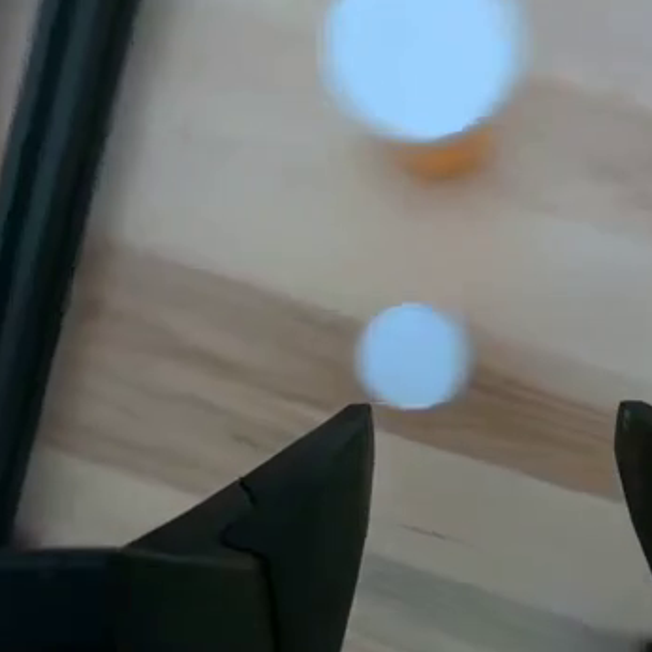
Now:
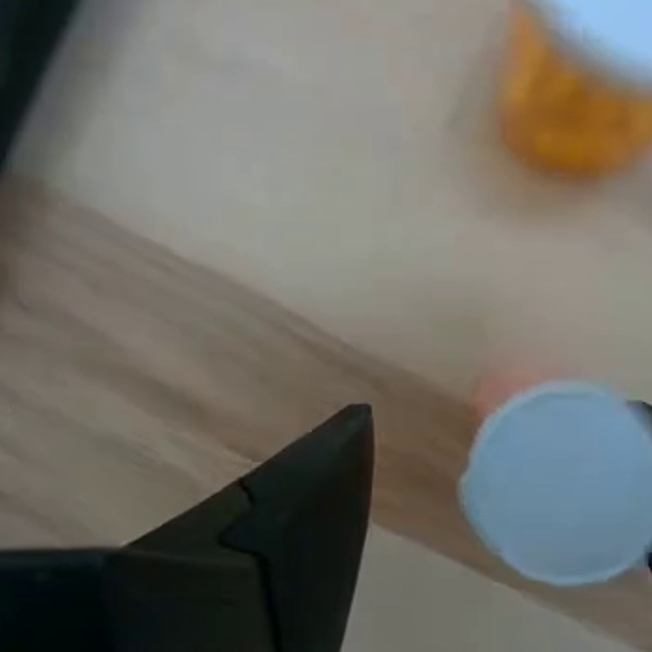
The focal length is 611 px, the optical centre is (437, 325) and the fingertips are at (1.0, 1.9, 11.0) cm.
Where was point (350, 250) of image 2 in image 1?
[327, 255]
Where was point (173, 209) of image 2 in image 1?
[202, 242]
